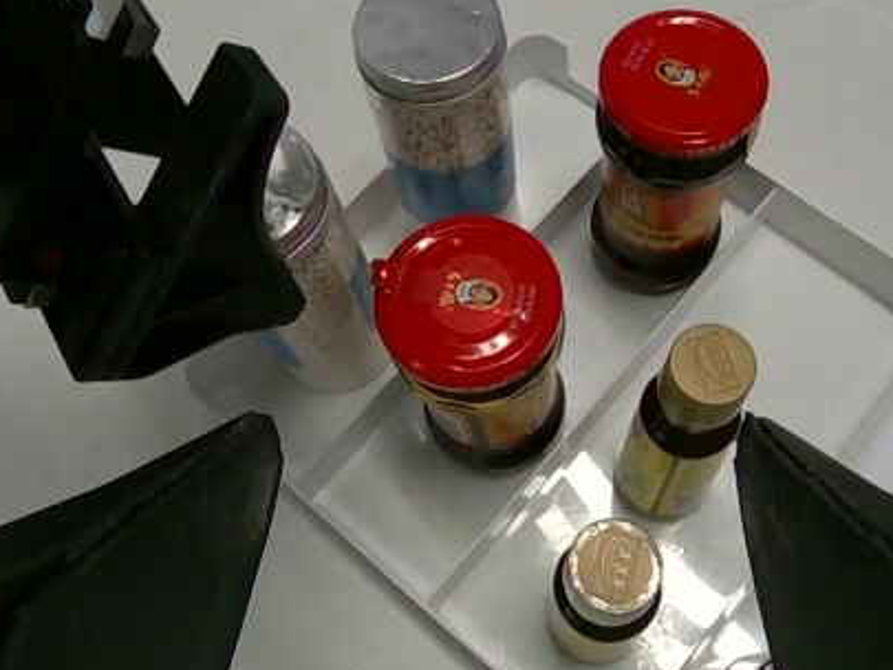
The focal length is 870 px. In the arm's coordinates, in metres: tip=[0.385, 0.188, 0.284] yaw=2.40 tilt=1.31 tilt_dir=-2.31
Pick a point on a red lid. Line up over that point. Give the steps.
Red lid: pixel (470, 285)
Spot straight below the gripper: (531, 619)
Offset right in the picture ≈ -0.020 m
Offset up in the picture ≈ 0.094 m
Picture right, in the arm's axes = (cos(yaw), sin(yaw)) = (cos(2.40), sin(2.40)) = (-0.737, 0.675)
Picture up, in the arm's axes = (-sin(yaw), cos(yaw)) = (-0.675, -0.737)
Move = offset right × picture right + offset up × picture up = -0.020 × (-0.737, 0.675) + 0.094 × (-0.675, -0.737) = (-0.049, -0.083) m
Goal = tip + move = (0.385, 0.188) + (-0.049, -0.083) = (0.336, 0.105) m
Distance to move = √((-0.049)² + (-0.083)²) = 0.096 m
Already lined up (within 0.02 m)? 0.096 ≥ 0.02, so no
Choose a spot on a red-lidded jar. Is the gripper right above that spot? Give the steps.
Red-lidded jar: pixel (682, 87)
Spot straight below the gripper: (531, 619)
Offset right in the picture ≈ 0.057 m
Offset up in the picture ≈ 0.180 m
Picture right, in the arm's axes = (cos(yaw), sin(yaw)) = (cos(2.40), sin(2.40)) = (-0.737, 0.675)
Picture up, in the arm's axes = (-sin(yaw), cos(yaw)) = (-0.675, -0.737)
Move = offset right × picture right + offset up × picture up = 0.057 × (-0.737, 0.675) + 0.180 × (-0.675, -0.737) = (-0.164, -0.094) m
Goal = tip + move = (0.385, 0.188) + (-0.164, -0.094) = (0.221, 0.094) m
Distance to move = √((-0.164)² + (-0.094)²) = 0.189 m
Lined up (within 0.02 m)? 0.189 ≥ 0.02, so no
